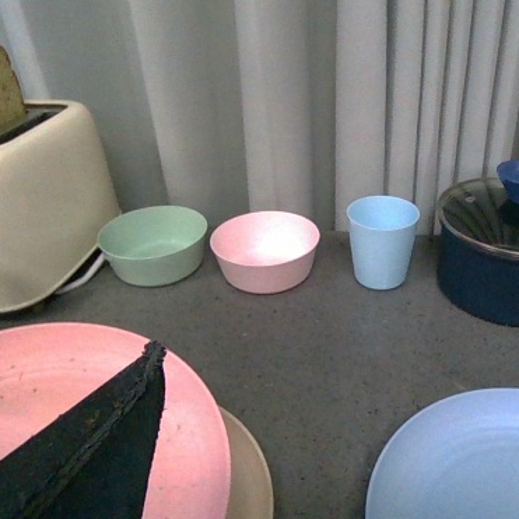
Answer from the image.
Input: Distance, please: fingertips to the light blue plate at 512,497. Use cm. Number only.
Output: 33.0
